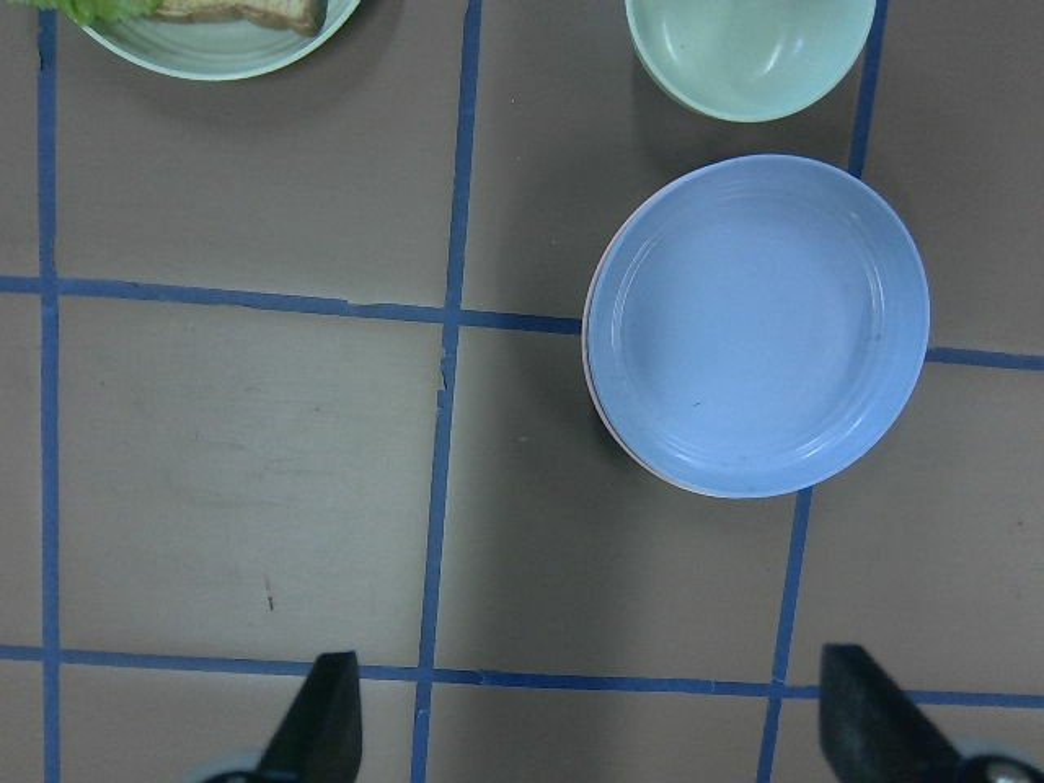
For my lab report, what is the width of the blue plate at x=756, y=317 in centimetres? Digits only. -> 20.8
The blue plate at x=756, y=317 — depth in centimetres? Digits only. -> 48.1
